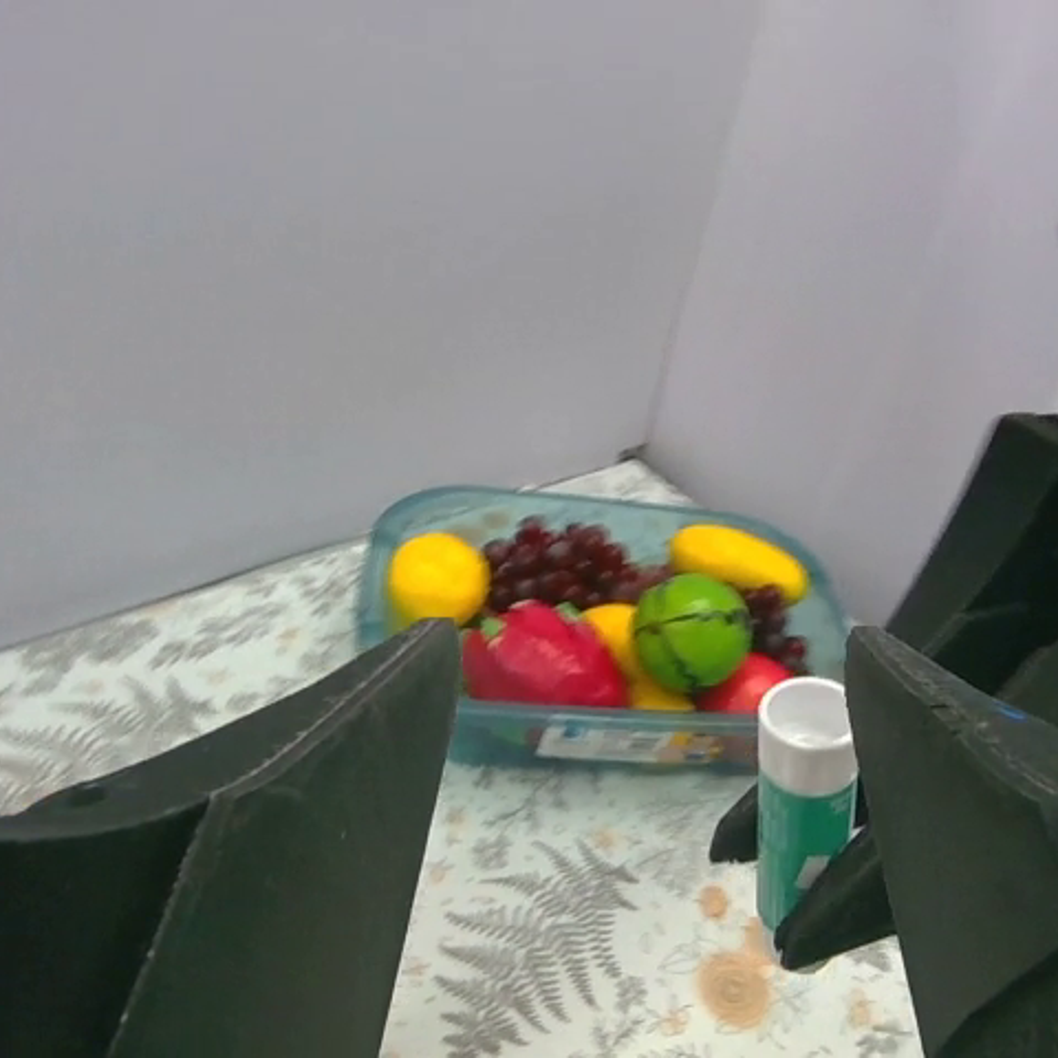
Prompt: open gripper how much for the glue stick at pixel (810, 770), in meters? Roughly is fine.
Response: around 0.02 m

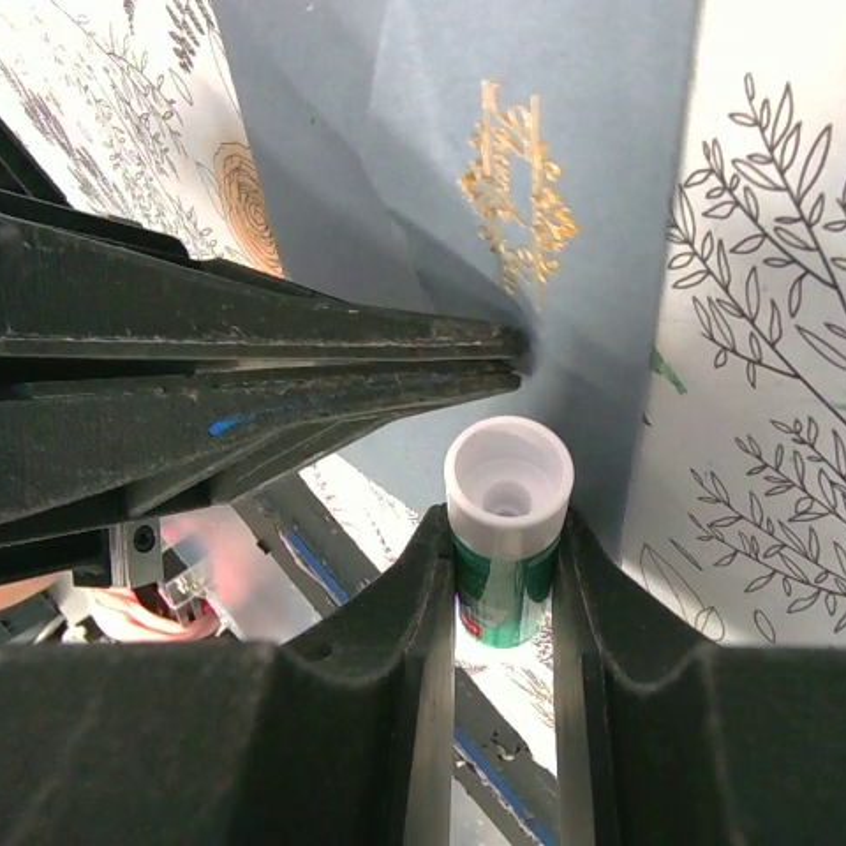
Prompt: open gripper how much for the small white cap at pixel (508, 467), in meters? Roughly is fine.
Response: around 0.02 m

